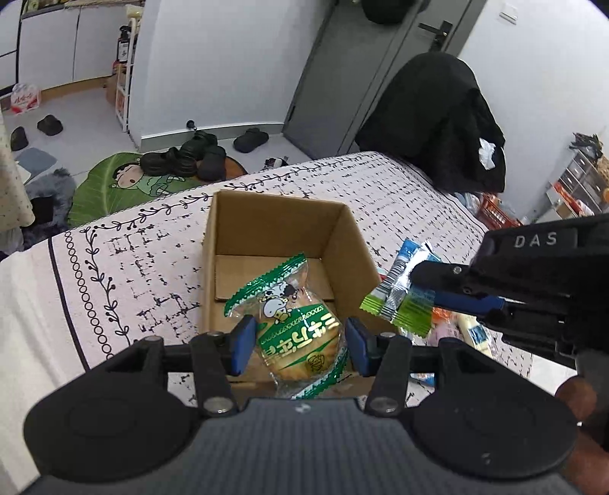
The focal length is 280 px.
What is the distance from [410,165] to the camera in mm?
741

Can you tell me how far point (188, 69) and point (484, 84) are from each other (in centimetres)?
131.4

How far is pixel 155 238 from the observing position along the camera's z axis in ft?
1.087

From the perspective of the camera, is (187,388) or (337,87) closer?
(187,388)

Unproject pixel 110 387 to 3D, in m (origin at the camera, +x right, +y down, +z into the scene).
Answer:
(-0.051, 0.035, 0.056)

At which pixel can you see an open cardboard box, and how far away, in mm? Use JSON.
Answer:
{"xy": [282, 229], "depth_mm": 338}

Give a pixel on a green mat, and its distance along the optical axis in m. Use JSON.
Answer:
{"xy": [126, 183], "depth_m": 0.996}

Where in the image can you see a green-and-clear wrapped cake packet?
(293, 316)

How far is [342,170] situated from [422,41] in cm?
98.6

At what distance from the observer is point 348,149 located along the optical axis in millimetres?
1459

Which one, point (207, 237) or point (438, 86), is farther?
point (438, 86)

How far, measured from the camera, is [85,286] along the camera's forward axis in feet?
0.817

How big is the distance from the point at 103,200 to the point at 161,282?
2.910 feet

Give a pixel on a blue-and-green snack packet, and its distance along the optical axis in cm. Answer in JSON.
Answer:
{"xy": [404, 293], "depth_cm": 17.6}

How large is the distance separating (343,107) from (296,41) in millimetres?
481

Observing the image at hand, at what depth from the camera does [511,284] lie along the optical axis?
97mm

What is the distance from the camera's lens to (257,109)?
149.2 cm

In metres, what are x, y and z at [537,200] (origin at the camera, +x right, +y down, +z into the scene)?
(0.958, -0.221, 0.833)

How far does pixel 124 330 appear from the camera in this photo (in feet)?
0.798

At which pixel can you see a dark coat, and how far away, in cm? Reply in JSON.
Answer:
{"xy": [442, 122], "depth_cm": 62.3}

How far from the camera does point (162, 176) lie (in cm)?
109.3

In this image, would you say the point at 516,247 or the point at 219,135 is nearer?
the point at 516,247
